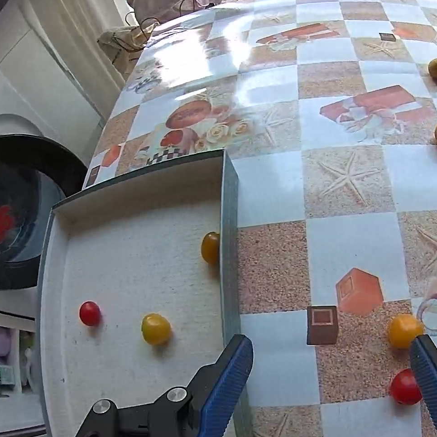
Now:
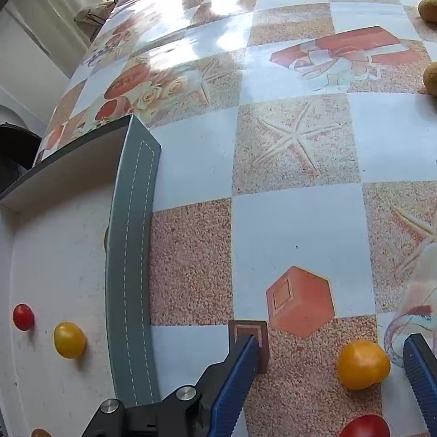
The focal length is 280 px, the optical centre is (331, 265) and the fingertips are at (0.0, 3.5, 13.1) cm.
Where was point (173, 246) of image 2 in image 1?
[258, 253]
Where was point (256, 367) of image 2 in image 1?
[328, 339]
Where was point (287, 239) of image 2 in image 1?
[349, 250]
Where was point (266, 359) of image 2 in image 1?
[336, 333]
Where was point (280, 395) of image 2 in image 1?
[346, 359]
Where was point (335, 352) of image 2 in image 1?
[384, 325]
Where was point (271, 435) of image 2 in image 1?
[338, 392]
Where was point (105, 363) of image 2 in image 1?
[193, 347]
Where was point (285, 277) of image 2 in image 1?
[348, 275]
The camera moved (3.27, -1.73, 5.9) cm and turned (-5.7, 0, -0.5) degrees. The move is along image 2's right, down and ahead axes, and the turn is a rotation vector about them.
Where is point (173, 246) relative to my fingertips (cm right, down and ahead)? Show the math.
Same point in image 1: (258, 253)
Lens distortion: too large to triangulate
Estimated depth ≈ 13.1 cm
Right of the camera ≈ -8.3 cm
Down from the camera ≈ -1.0 cm
From the fingertips = (right, down, depth) - fingertips = (-8.3, -1.0, 13.1) - (0.0, 3.5, 13.1) = (-8.3, -4.5, 0.0) cm
Between the fingers? no
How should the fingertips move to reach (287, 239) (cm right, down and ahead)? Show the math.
Same point in image 1: (349, 250)
Lens distortion: small
Without the rotation = (349, 250) rotated by (5.7, 0, 0.5) degrees = (349, 222)
Disparity in x = 349 - 287 = 62 px
Pixels from centre = 349 - 331 = 18 px
Depth = (focal length × move right - pixels from centre × move ahead) / disparity = (280 × 3.27 - 18 × 5.9) / 62 = (915.6 - 106.2) / 62 = 809.4 / 62 = 13.1 cm
Right of the camera = (x - centre x) × depth / focal length = (287 - 331) × 13.1 / 280 = -2.1 cm
Down from the camera = (y - centre y) × depth / focal length = (239 - 265) × 13.1 / 280 = -1.2 cm
From the fingertips = (right, down, depth) - fingertips = (-2.1, -1.2, 13.1) - (0.0, 3.5, 13.1) = (-2.1, -4.7, 0.0) cm
Between the fingers? no
